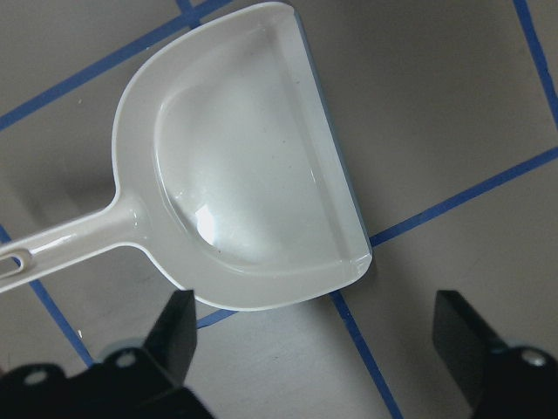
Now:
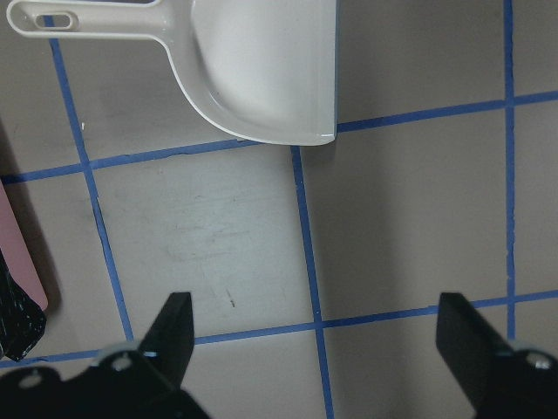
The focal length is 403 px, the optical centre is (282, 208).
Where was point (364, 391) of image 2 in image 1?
out of view
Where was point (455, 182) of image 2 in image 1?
[531, 258]
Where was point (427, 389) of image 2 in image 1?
out of view
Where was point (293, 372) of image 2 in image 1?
out of view
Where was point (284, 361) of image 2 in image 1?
out of view
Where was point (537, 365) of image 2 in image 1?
on the gripper
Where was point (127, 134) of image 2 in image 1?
[132, 323]
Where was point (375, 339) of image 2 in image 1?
out of view
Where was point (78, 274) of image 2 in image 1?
out of view
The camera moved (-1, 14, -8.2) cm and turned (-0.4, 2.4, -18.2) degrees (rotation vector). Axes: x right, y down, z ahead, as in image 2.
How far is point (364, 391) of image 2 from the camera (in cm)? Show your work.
Same point in image 1: out of view, so can't triangulate
Depth ≈ 50.0 cm
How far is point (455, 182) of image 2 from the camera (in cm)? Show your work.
Same point in image 1: (531, 258)
Lens distortion: small
Corrected for the turn = (531, 258) rotated by (0.4, -2.4, 18.2) degrees = (482, 325)
Disparity in y = 325 − 182 = 143 px
Pixels from centre = 325 − 208 = 117 px
Depth = (focal length × move down − pixels from centre × move ahead) ÷ disparity = (403 × 14 − 117 × (-8.2)) ÷ 143 = (5642 − (-959.4)) ÷ 143 = 6601.4 ÷ 143 = 46.2 cm
